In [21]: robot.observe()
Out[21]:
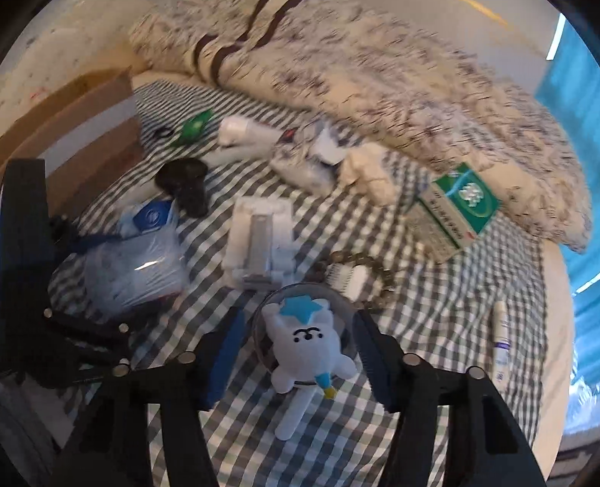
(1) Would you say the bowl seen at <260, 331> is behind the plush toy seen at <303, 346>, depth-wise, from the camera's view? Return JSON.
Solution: {"result": true}
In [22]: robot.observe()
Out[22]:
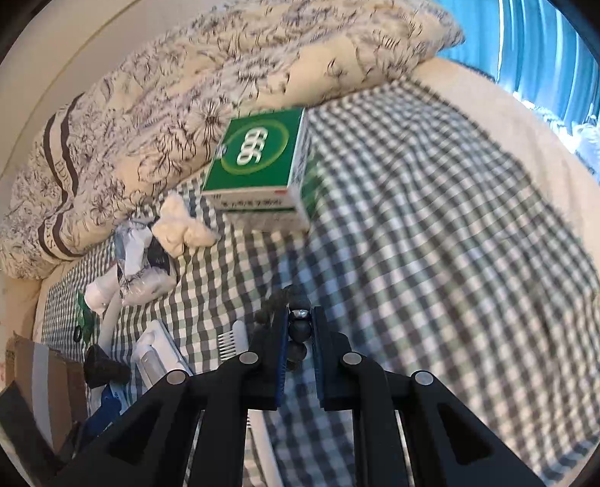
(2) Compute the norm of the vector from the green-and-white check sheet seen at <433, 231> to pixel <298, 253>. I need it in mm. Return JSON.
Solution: {"result_mm": 121}
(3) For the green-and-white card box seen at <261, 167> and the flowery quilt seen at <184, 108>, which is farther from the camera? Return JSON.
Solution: {"result": "flowery quilt"}
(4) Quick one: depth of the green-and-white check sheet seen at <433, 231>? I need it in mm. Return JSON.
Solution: {"result_mm": 178}
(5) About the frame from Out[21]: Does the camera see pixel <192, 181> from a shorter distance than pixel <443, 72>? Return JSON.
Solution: {"result": true}
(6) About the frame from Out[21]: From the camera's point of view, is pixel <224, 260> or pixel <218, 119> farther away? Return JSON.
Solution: {"result": "pixel <218, 119>"}
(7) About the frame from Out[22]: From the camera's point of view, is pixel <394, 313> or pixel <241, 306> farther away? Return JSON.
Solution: {"result": "pixel <241, 306>"}
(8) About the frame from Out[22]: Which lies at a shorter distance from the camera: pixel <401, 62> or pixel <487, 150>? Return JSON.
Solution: {"result": "pixel <487, 150>"}
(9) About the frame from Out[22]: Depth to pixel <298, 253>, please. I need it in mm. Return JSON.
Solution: {"result_mm": 211}
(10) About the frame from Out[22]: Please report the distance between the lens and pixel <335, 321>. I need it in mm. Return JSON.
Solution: {"result_mm": 171}
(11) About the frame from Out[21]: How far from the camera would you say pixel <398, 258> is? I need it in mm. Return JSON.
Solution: {"result_mm": 244}
